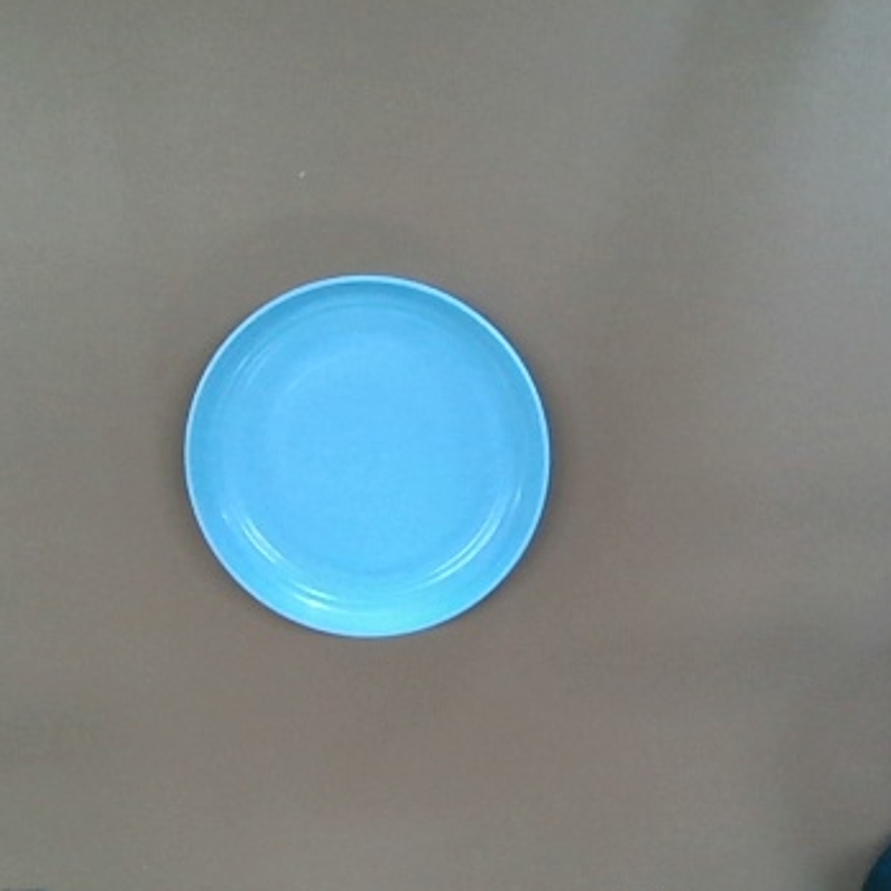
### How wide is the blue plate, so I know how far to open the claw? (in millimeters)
around 200 millimetres

